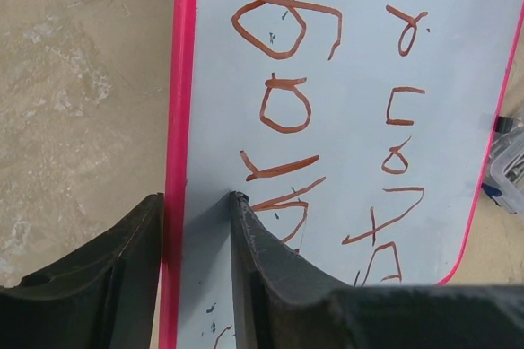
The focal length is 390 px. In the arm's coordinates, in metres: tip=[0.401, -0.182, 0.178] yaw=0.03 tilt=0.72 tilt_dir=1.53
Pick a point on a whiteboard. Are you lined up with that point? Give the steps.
Whiteboard: at (359, 15)
Going straight down, the gripper lands at: (195, 203)
Error right in the picture ≈ 0.077 m
Error up in the picture ≈ 0.079 m
Picture right, in the arm's axes = (cos(yaw), sin(yaw)) = (cos(0.03), sin(0.03)) = (1.000, 0.030)
Picture up, in the arm's axes = (-sin(yaw), cos(yaw)) = (-0.030, 1.000)
Move = error right × picture right + error up × picture up = 0.077 × (1.000, 0.030) + 0.079 × (-0.030, 1.000) = (0.075, 0.081) m
Target = tip + move = (0.401, -0.182) + (0.075, 0.081) = (0.476, -0.101) m
Distance to move = √(0.075² + 0.081²) = 0.110 m
Lined up (within 0.02 m)? 0.110 ≥ 0.02, so no
